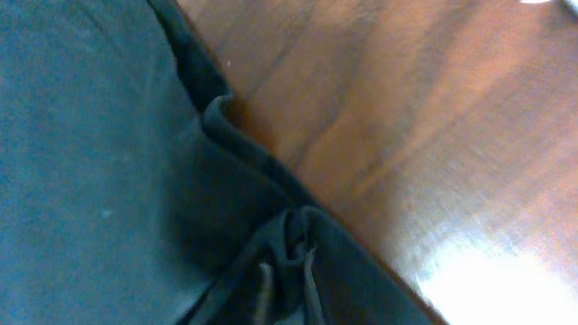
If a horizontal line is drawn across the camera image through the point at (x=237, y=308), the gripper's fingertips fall above it.
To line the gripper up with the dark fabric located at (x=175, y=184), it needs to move 38 mm left.
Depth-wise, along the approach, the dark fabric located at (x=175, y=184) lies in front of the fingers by 16 mm.
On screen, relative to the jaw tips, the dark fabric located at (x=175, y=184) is higher.
